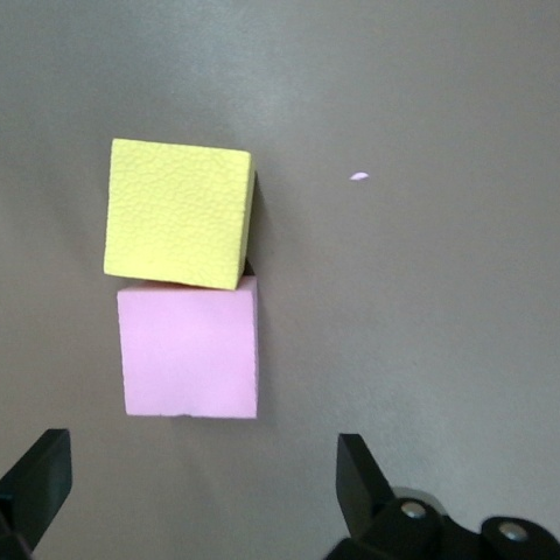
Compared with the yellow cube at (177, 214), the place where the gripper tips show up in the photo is lower.
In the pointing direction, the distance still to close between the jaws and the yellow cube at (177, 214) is 0.041 m.
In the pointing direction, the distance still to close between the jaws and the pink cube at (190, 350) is 0.047 m.
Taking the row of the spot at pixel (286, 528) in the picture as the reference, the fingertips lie above it.
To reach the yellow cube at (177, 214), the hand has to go left.
